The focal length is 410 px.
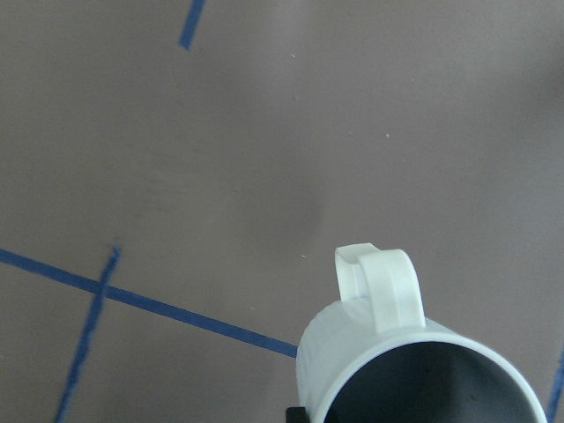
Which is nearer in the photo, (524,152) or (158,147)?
(158,147)

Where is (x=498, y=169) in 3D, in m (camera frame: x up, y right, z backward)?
(0.039, 0.189, -0.359)

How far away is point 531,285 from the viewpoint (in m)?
0.364

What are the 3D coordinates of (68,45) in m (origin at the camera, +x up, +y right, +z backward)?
(0.134, -0.170, -0.324)

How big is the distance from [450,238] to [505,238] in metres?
0.050

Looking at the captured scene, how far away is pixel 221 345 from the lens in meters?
0.339

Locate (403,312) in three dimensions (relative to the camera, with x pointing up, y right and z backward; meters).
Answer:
(-0.042, 0.051, -0.173)

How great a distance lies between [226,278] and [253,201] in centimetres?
6.8

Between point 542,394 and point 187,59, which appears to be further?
point 542,394

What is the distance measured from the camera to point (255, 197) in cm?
34.0

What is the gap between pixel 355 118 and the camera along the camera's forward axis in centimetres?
34.7

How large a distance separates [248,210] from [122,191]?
4.05 inches

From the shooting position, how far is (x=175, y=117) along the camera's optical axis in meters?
0.333

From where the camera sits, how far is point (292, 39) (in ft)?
1.118

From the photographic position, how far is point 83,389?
1.078 ft

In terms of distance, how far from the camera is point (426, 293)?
355mm

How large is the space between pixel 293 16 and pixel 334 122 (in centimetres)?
9.4

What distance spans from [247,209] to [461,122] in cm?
20.0

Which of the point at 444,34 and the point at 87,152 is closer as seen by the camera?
the point at 87,152

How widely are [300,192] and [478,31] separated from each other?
21.0 cm

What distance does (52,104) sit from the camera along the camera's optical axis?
1.062 feet
